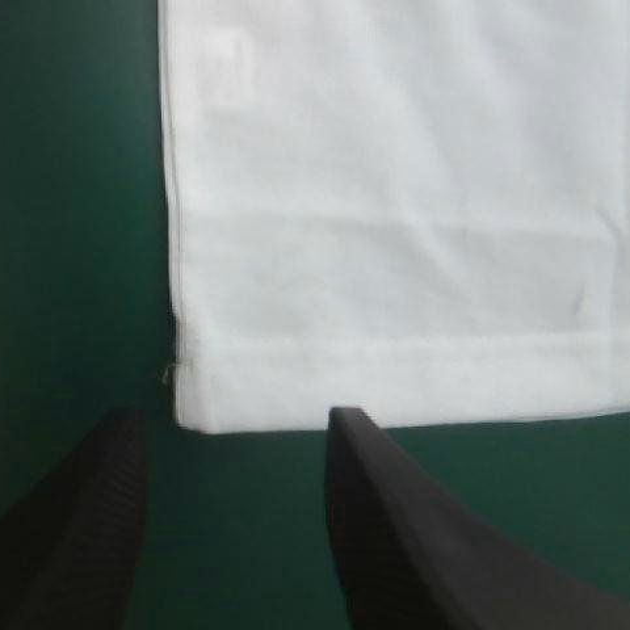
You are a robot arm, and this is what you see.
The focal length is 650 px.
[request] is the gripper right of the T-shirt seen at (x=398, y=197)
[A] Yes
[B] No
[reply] B
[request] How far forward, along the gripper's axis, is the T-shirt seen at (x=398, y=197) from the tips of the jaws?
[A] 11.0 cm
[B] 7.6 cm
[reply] B
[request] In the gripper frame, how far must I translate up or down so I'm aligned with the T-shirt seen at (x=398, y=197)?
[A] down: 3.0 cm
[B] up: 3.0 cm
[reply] B
